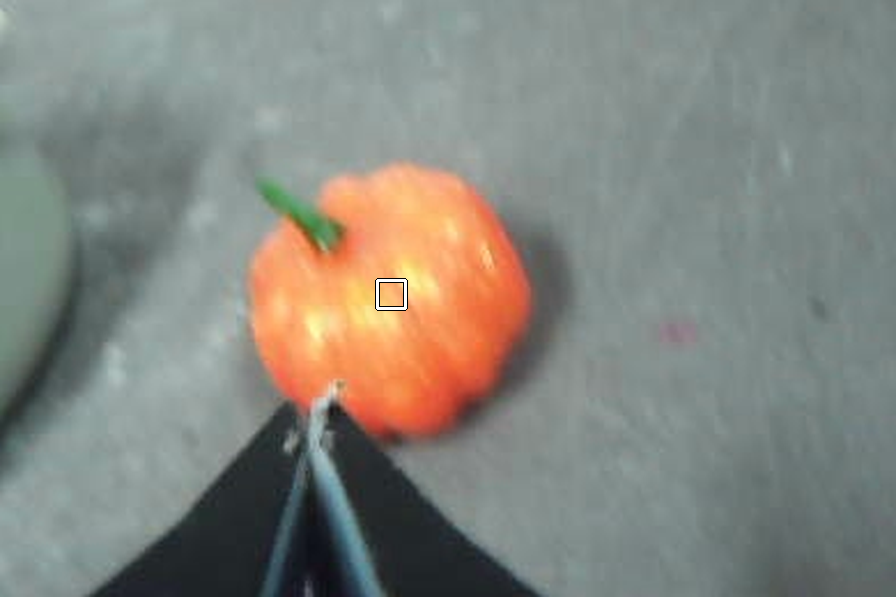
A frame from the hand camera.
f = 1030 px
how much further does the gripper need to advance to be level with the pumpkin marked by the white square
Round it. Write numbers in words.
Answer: fourteen centimetres
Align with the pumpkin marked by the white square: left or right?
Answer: right
